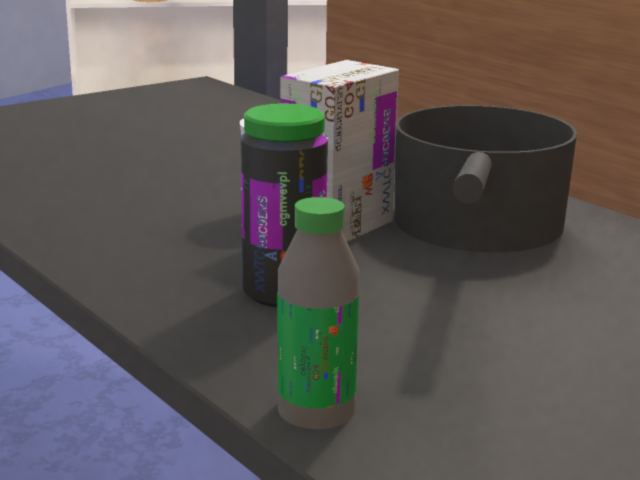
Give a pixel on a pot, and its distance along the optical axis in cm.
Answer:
(511, 188), 91.0 cm

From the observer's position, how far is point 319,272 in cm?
61.6

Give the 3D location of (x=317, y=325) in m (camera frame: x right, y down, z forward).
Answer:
(-0.002, 0.052, 0.625)

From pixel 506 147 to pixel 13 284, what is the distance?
69.20 inches

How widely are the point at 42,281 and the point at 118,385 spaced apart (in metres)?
1.24

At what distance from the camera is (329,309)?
622 mm

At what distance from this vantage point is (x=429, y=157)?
0.92 meters

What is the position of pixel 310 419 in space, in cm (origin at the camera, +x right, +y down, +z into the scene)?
(-0.6, 11.3, 64.9)

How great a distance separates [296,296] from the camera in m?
0.62

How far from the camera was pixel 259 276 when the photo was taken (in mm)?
807

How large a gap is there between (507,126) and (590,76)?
33.4cm

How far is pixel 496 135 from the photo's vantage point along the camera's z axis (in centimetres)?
105.8

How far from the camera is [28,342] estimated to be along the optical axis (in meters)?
2.24

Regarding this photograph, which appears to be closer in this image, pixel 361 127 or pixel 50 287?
pixel 50 287

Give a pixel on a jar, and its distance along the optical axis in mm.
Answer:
(275, 187), 775 mm

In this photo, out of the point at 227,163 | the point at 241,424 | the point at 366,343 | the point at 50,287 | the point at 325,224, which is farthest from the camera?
the point at 227,163

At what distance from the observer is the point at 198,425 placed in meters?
0.70

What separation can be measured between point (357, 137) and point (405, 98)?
711 millimetres
